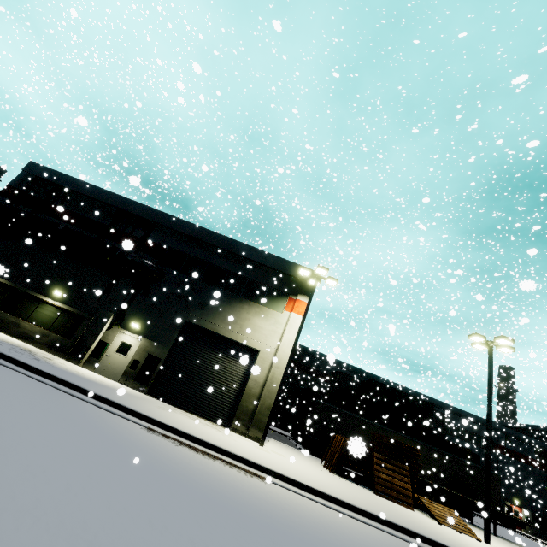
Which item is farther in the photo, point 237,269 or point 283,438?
point 283,438

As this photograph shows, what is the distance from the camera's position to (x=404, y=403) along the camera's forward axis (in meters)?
27.0

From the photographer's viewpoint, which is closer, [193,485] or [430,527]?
[193,485]

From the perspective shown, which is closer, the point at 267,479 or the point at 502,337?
the point at 267,479

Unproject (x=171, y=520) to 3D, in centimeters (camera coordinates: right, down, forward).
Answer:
(-151, 367, 405)

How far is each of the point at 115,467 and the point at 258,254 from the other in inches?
597

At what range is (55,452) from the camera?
4672 millimetres

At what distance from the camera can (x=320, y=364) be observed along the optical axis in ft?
126

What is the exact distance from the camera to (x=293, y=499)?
779cm

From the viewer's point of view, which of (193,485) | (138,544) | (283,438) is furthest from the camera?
(283,438)

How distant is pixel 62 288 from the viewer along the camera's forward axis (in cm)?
1708

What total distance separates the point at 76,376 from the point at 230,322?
323 inches

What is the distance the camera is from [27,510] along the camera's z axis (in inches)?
121

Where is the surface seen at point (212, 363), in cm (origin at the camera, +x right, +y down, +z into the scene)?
(-369, 544, 1650)

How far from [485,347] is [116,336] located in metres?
22.7

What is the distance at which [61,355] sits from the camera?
51.0ft

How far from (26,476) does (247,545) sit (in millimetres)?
3334

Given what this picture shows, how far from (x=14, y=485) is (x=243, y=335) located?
13.8 metres

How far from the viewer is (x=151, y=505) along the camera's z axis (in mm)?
4254

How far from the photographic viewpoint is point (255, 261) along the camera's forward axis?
19156 millimetres

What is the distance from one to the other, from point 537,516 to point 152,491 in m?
52.2

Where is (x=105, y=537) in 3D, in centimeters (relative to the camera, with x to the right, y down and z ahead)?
(-193, 303, 314)

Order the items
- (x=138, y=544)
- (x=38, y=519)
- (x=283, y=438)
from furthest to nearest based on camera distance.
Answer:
(x=283, y=438) → (x=138, y=544) → (x=38, y=519)
